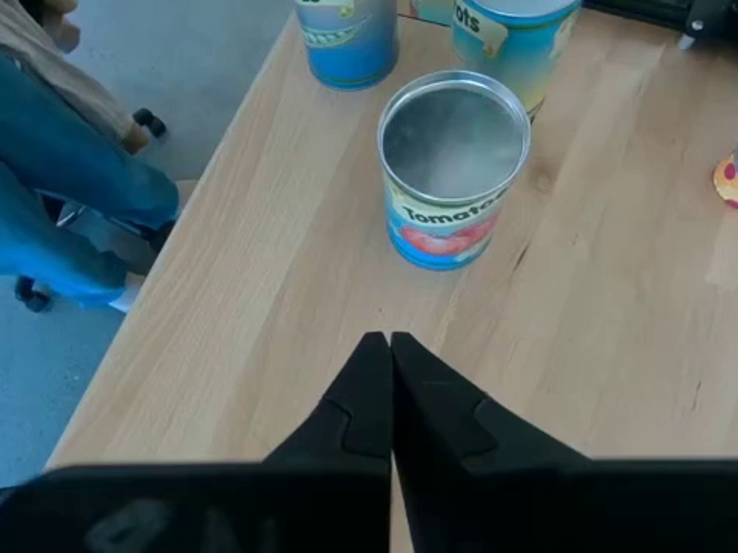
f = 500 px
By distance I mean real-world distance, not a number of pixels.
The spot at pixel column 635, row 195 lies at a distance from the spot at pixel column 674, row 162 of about 5.0 cm.
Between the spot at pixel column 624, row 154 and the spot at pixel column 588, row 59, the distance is 11.2 cm.
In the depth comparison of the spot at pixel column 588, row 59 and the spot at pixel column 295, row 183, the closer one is the spot at pixel column 295, row 183.
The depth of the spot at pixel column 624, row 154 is 47.9 cm.
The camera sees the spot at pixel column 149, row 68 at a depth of 152.2 cm.
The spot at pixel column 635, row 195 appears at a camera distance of 46.7 cm.
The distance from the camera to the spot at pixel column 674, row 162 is 47.3 cm.
